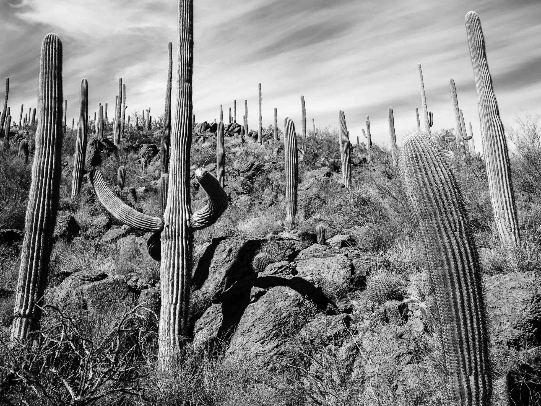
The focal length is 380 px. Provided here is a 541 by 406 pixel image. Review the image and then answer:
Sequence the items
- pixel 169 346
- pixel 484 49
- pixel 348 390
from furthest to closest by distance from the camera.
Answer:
pixel 484 49 > pixel 169 346 > pixel 348 390

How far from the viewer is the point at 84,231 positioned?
37.6 ft

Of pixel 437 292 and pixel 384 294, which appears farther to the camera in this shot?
pixel 384 294

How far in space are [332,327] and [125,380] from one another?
291 centimetres

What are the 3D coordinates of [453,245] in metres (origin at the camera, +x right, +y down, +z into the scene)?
(1.64, 0.38, 3.42)

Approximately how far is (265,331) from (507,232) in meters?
4.77

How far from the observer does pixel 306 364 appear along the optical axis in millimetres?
5350

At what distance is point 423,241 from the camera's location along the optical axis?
3552mm

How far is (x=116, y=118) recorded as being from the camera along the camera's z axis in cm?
2721

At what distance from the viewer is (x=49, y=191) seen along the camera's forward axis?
633 cm

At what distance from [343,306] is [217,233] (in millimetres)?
4760

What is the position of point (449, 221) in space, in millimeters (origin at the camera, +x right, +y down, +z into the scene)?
(1640, 172, 3492)

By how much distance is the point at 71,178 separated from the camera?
16.8 meters

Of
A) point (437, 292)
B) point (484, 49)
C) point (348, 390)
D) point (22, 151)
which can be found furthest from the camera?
point (22, 151)

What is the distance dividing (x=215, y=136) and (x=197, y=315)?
954 inches

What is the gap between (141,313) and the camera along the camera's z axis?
259 inches

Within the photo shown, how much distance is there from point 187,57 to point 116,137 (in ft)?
68.4

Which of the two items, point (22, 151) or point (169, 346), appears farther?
point (22, 151)

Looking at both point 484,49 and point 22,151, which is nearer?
point 484,49

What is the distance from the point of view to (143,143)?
2627cm

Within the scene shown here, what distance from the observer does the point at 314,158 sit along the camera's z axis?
22.9 metres

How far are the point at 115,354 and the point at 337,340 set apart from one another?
3003 millimetres

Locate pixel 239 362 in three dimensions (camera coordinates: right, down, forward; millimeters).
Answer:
(-431, 2259, 5440)
